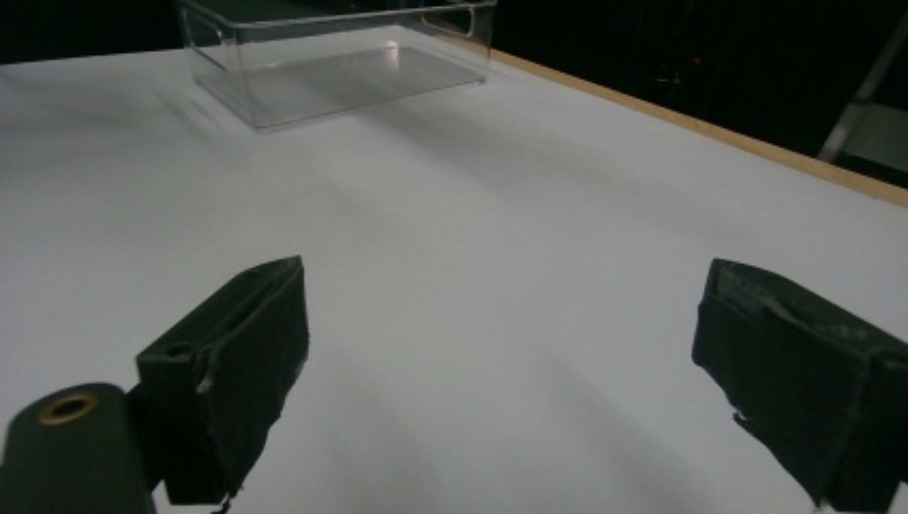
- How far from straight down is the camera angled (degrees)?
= 52
